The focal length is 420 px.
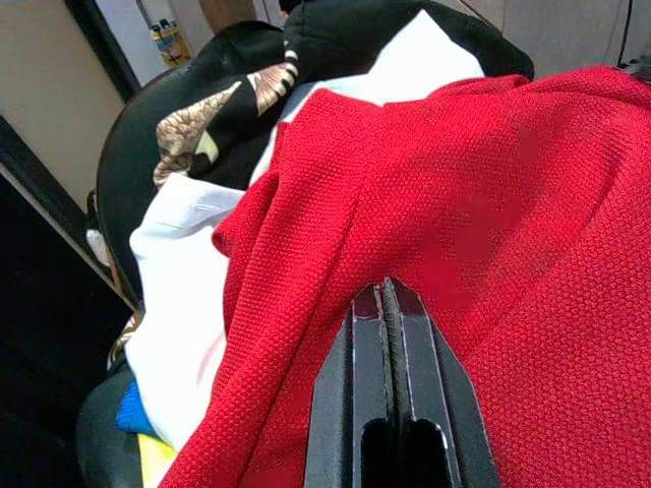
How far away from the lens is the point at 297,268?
113 mm

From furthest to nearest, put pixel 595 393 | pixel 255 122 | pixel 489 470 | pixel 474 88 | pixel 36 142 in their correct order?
pixel 36 142
pixel 255 122
pixel 474 88
pixel 595 393
pixel 489 470

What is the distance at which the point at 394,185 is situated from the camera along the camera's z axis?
0.117m

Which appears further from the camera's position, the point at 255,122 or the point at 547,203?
the point at 255,122

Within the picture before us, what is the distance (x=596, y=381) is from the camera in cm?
8.6

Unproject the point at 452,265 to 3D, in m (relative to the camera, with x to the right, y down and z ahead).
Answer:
(0.035, 0.007, 0.118)

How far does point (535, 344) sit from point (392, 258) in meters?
0.040

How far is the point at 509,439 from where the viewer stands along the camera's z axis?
0.083 m

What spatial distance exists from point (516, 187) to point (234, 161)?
7.31 inches

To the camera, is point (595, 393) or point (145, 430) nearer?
point (595, 393)

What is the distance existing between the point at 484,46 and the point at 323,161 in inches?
9.31

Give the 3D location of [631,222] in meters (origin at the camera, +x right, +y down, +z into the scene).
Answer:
(0.073, -0.005, 0.100)

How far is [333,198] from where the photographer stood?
0.120 m

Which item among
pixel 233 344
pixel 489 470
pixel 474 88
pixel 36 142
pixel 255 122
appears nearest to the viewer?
pixel 489 470

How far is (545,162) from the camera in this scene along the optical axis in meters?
0.128

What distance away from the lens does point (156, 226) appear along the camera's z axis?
0.249 m

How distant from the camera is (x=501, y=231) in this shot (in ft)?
0.402

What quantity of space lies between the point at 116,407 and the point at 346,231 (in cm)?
15.1

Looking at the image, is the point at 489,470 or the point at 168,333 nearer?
the point at 489,470

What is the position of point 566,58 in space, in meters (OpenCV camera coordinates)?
(0.503, -0.392, 0.881)

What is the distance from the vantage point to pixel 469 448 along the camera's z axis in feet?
0.205

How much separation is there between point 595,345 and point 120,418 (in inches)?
7.12

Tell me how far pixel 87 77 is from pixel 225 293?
0.877 metres
